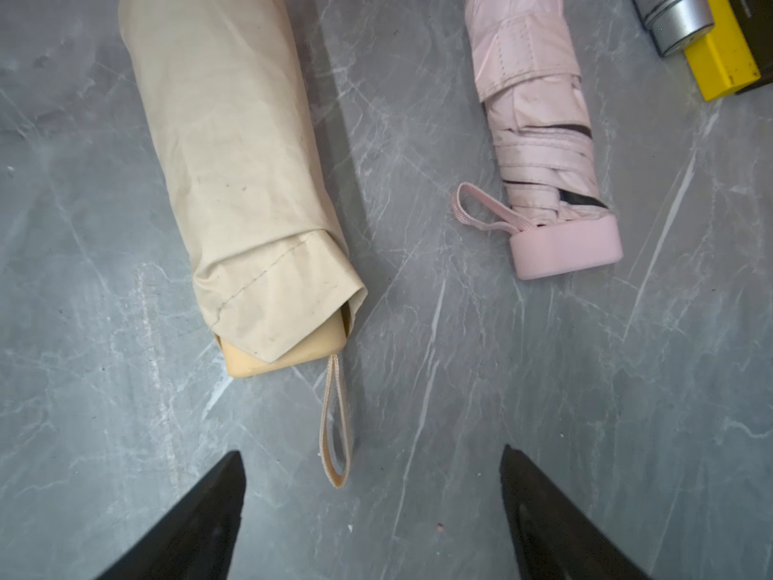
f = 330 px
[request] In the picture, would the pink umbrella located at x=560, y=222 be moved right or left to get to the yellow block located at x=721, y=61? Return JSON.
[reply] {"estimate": "right"}
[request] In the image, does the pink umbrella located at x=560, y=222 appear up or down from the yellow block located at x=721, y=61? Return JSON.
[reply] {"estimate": "down"}
